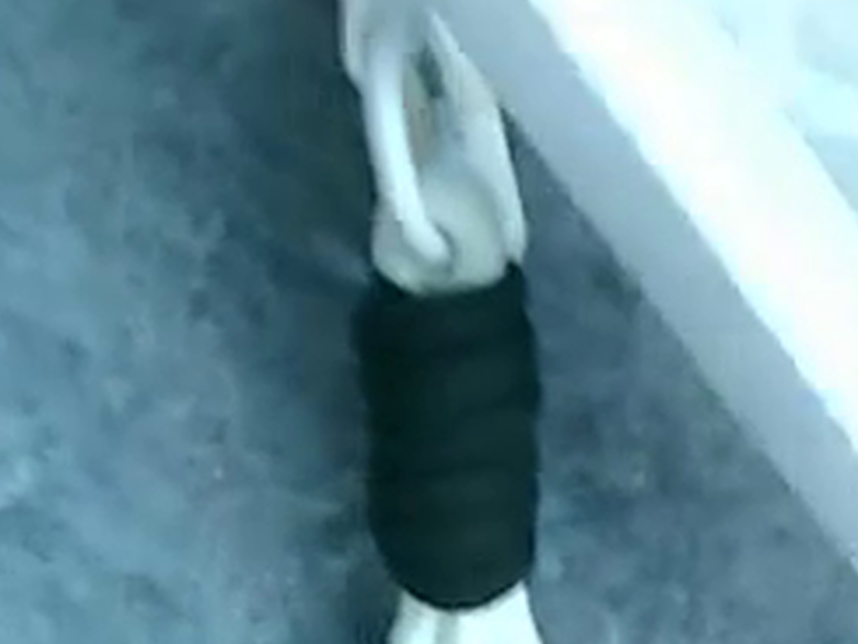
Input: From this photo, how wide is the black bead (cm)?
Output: 1.7cm
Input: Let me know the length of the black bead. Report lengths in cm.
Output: 3.1cm
